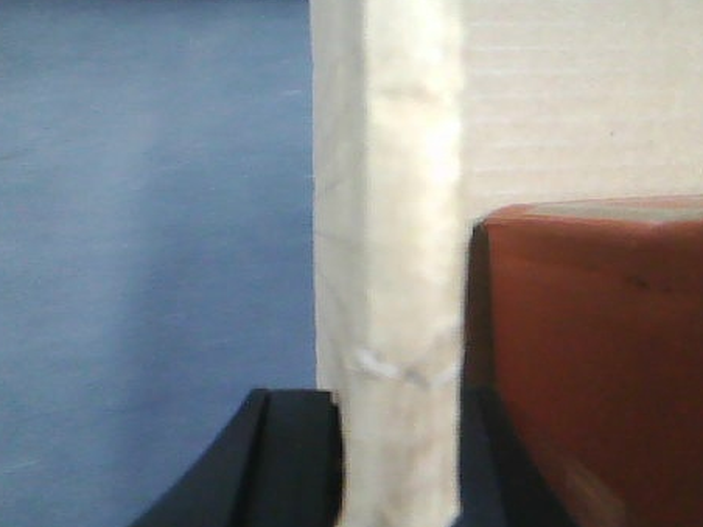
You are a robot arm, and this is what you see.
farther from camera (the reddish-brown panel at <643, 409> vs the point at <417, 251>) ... The reddish-brown panel at <643, 409>.
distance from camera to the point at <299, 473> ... 8.9 cm.
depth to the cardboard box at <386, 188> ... 7.3 cm.
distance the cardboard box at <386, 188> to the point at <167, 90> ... 64.9 cm.
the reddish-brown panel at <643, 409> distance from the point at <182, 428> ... 44.3 cm.
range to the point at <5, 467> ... 49.9 cm.
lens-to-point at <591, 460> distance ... 15.8 cm.
